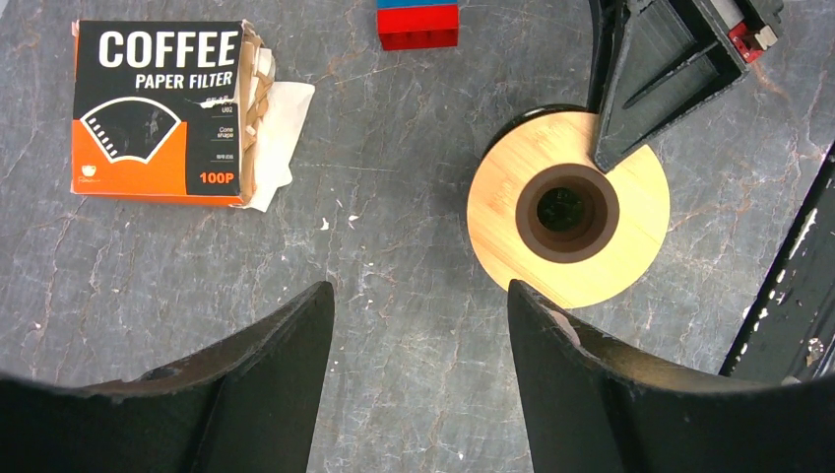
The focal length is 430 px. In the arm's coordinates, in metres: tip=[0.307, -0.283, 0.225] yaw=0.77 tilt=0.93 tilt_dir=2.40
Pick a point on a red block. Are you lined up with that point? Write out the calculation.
Red block: at (418, 27)
Going straight down, the gripper lands at: (442, 270)
Error right in the image ≈ -0.015 m
Error up in the image ≈ 0.190 m
Image right, in the arm's axes = (cos(yaw), sin(yaw)) = (cos(0.77), sin(0.77)) = (0.718, 0.696)
Image up, in the arm's axes = (-sin(yaw), cos(yaw)) = (-0.696, 0.718)
Move = error right × image right + error up × image up = -0.015 × (0.718, 0.696) + 0.190 × (-0.696, 0.718) = (-0.143, 0.126) m
Goal = tip + move = (0.307, -0.283) + (-0.143, 0.126) = (0.164, -0.157) m
Distance to move = √((-0.143)² + 0.126²) = 0.191 m
Lined up (within 0.02 m)? 0.191 ≥ 0.02, so no
